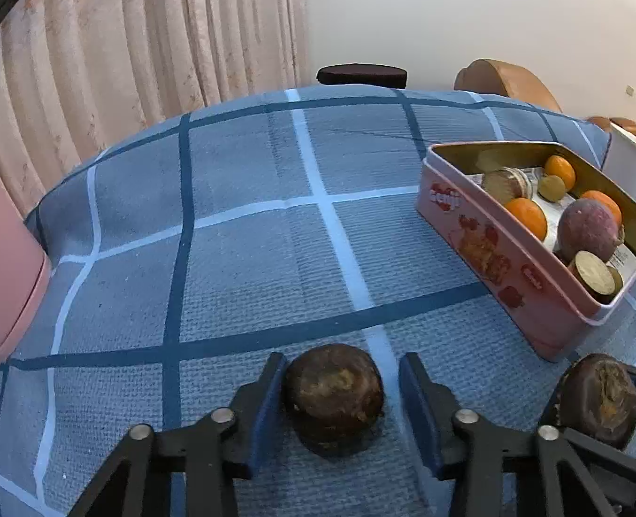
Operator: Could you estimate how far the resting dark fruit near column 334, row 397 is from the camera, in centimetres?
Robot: 9.1
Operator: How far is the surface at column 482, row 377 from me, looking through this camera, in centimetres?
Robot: 10.9
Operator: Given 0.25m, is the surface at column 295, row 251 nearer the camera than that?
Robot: Yes.
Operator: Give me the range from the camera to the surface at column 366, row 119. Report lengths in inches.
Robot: 9.4
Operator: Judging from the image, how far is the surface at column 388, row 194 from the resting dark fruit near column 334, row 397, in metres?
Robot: 0.166
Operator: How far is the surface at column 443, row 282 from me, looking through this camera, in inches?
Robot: 6.0
